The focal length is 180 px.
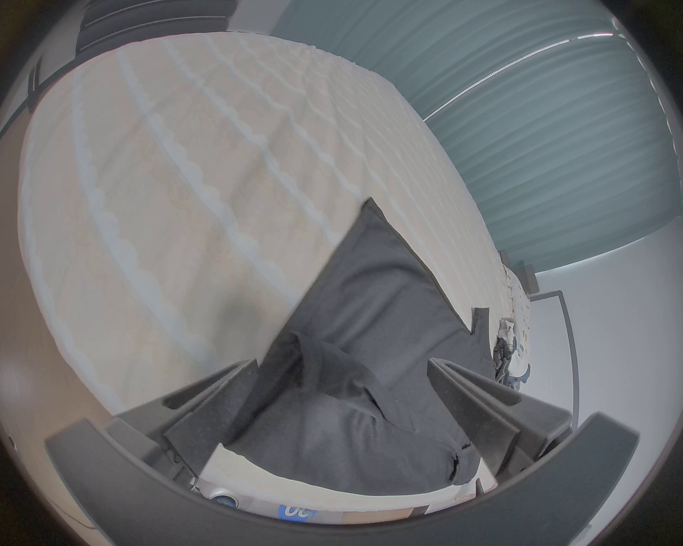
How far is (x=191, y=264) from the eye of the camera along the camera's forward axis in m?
0.107

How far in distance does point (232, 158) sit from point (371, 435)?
0.980 feet

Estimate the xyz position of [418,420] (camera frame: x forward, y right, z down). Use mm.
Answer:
(191, 102, 194)

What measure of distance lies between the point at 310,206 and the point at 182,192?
0.389ft

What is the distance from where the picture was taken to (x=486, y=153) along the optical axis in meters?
0.967

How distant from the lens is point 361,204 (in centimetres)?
23.5

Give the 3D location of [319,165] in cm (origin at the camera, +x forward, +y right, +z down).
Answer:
(20.8, -2.5, -13.2)

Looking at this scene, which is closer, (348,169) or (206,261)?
(206,261)

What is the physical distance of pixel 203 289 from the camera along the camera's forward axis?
10.9 centimetres

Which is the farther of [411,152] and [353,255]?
[411,152]

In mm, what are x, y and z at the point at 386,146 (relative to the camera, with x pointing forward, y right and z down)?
(352, 100, -278)

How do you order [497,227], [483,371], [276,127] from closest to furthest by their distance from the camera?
[276,127] < [483,371] < [497,227]

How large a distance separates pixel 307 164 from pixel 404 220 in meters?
0.184

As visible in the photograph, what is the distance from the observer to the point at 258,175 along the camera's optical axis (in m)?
0.154

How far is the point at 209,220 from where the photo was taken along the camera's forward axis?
0.120 m

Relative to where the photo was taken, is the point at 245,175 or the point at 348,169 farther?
the point at 348,169

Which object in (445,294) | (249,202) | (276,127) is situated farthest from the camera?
(445,294)

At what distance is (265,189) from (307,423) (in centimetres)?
20.4

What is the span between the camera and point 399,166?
1.163 feet

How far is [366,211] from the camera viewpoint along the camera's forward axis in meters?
0.226

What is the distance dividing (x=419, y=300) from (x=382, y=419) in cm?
15.9

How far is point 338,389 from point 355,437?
5.6 centimetres

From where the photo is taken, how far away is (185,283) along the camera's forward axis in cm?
10.2
